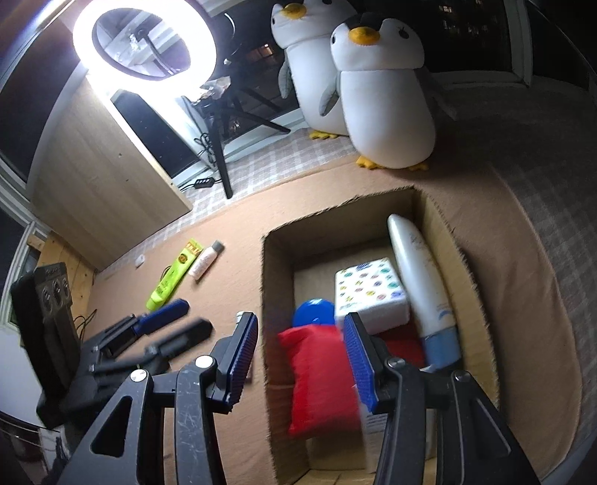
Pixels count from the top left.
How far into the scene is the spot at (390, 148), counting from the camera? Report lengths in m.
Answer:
~0.242m
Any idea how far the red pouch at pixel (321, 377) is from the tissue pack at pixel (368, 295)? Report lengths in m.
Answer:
~0.073m
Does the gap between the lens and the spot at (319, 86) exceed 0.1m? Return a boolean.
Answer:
true
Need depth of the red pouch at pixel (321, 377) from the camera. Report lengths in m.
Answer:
~0.162m
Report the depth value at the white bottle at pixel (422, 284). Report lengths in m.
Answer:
~0.171m
